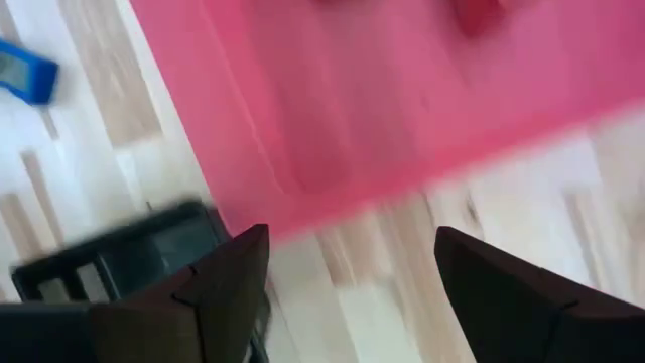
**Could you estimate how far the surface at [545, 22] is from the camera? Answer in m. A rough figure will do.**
Approximately 0.19 meters.

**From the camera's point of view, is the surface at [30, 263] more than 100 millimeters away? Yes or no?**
Yes.

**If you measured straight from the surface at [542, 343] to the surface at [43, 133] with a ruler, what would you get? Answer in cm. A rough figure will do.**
Approximately 35 centimeters.

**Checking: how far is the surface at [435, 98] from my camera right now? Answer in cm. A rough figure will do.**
Approximately 21 centimeters.

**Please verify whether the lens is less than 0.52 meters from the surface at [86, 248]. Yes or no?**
Yes.

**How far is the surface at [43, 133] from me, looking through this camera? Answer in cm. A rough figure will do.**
Approximately 27 centimeters.

